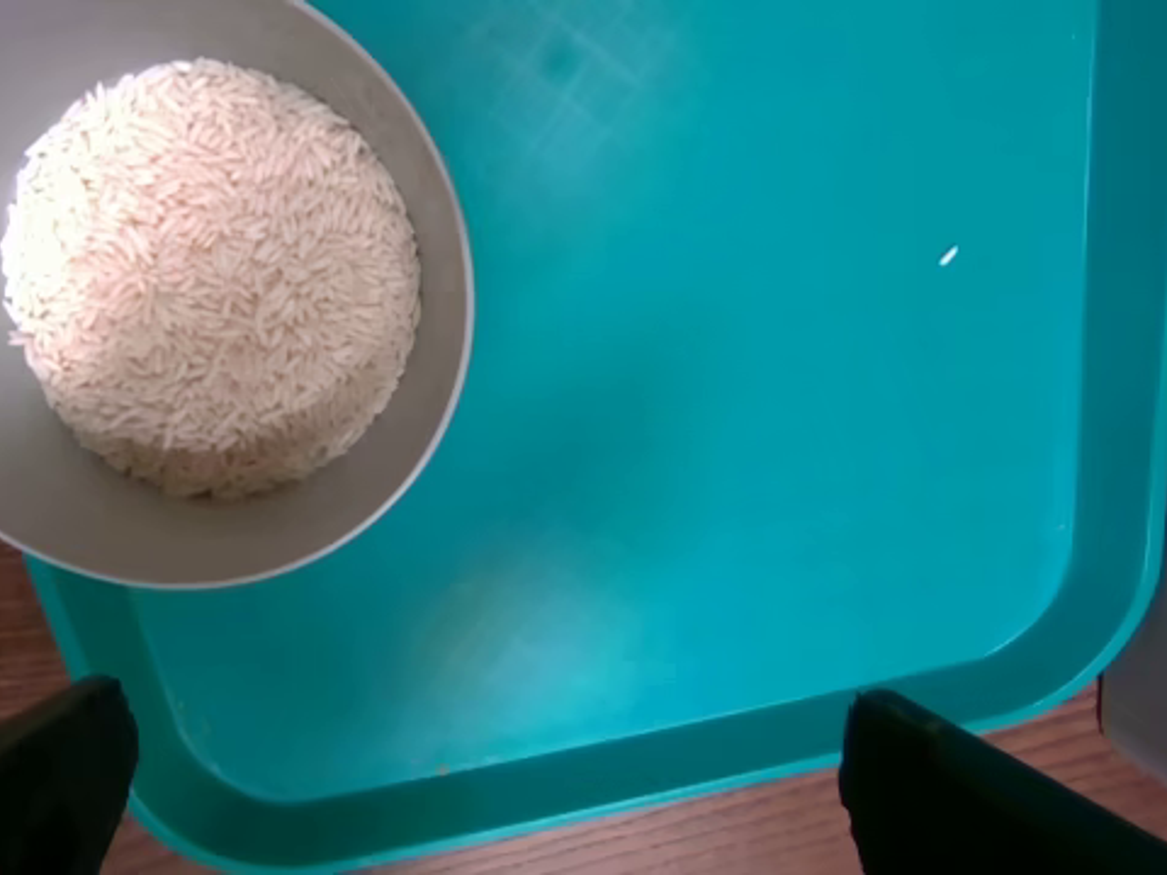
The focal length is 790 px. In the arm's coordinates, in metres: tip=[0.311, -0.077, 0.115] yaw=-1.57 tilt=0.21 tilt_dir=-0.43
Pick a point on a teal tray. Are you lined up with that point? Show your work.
Teal tray: pixel (788, 494)
Where the gripper would land: (447, 448)
Error right in the image ≈ 0.096 m
Error up in the image ≈ -0.014 m
Image right, in the arm's axes = (cos(yaw), sin(yaw)) = (cos(-1.57), sin(-1.57)) = (0.001, -1.000)
Image up, in the arm's axes = (-sin(yaw), cos(yaw)) = (1.000, 0.001)
Move = error right * image right + error up * image up = 0.096 * (0.001, -1.000) + (-0.014) * (1.000, 0.001) = (-0.014, -0.096) m
New position = tip + move = (0.311, -0.077) + (-0.014, -0.096) = (0.297, -0.173) m
Distance to move = sqrt((-0.014)^2 + (-0.096)^2) = 0.097 m
Lined up (within 0.02 m)? 0.097 >= 0.02, so no
